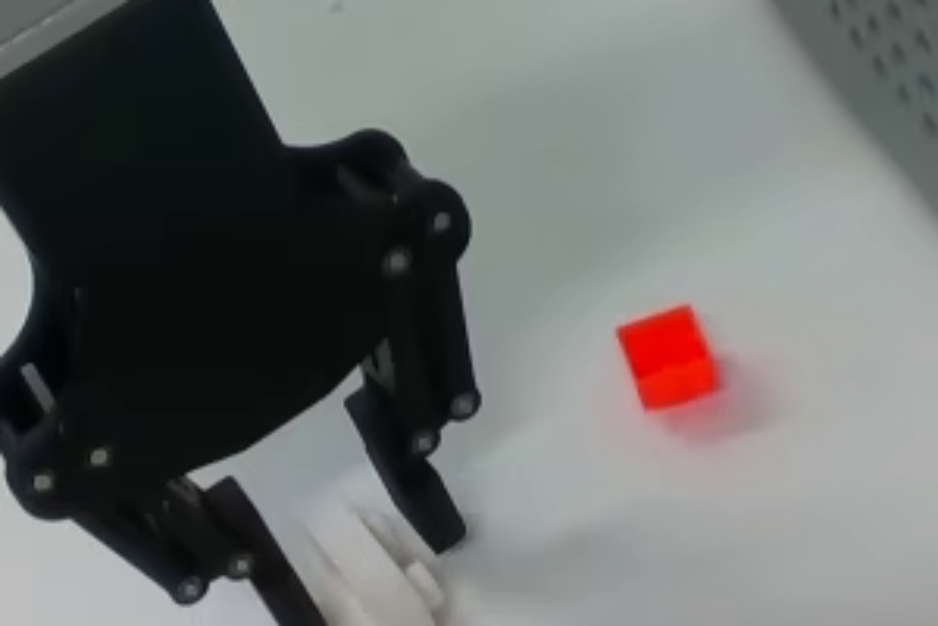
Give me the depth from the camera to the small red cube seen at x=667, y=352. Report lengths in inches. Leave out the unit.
14.5
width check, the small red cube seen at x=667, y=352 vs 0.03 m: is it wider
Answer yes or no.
no
